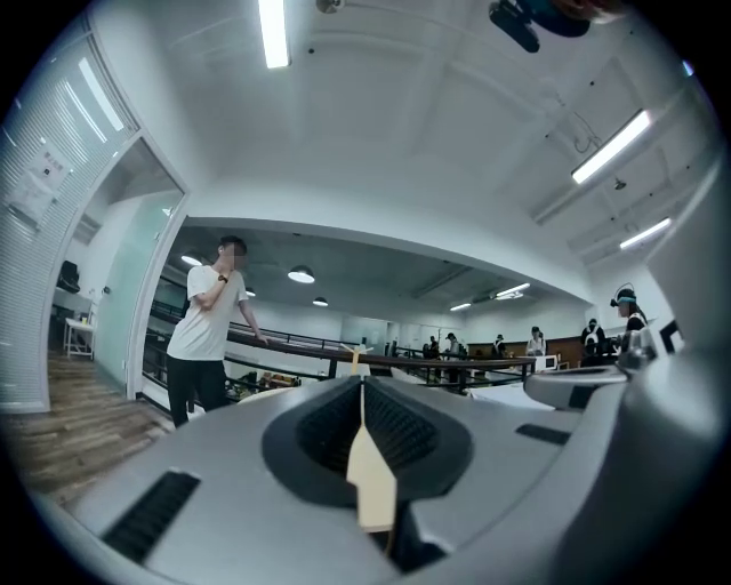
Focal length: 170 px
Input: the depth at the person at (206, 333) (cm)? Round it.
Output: Approximately 94 centimetres
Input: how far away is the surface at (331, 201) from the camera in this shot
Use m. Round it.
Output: Approximately 1.70 metres
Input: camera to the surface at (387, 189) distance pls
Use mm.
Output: Approximately 1883 millimetres
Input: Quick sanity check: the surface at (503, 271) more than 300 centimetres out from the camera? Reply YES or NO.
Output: NO
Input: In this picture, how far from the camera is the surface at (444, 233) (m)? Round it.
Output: Approximately 1.81 metres
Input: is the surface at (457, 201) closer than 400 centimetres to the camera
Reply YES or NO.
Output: YES
